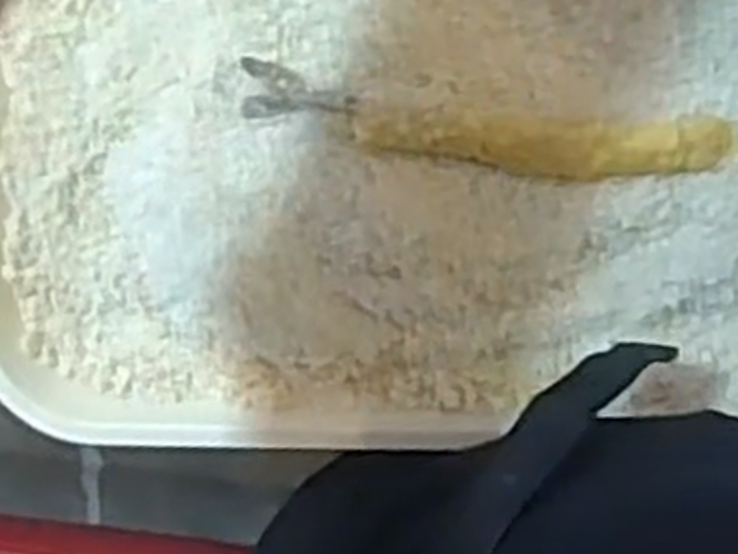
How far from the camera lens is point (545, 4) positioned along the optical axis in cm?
46.1

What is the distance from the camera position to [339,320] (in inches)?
18.85

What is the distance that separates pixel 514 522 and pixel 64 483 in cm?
106.0

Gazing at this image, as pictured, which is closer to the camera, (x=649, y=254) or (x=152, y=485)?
(x=649, y=254)

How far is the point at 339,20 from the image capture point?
0.46m

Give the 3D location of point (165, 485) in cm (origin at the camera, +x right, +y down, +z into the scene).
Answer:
(-20.3, 20.8, 135.3)

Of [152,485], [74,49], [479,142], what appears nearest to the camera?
[479,142]

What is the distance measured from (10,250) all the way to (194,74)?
0.10m

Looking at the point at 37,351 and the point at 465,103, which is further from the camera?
the point at 37,351

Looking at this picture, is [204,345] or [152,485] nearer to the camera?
[204,345]

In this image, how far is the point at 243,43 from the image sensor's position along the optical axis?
18.65 inches

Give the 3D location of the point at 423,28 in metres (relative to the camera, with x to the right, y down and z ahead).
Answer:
(0.019, -0.086, 0.460)

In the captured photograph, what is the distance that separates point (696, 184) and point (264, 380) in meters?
0.17

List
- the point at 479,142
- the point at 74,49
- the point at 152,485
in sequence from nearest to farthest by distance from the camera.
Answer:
1. the point at 479,142
2. the point at 74,49
3. the point at 152,485

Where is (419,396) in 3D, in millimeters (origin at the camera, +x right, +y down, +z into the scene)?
(18, 43, 483)

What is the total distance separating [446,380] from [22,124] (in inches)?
7.22

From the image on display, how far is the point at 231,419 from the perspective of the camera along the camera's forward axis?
0.49 metres

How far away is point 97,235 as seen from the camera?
19.71 inches

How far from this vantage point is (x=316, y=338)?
1.572 feet

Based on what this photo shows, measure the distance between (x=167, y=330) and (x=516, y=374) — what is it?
130mm

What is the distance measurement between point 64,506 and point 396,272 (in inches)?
38.48

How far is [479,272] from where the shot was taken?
0.47 m

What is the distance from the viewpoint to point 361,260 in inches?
18.57
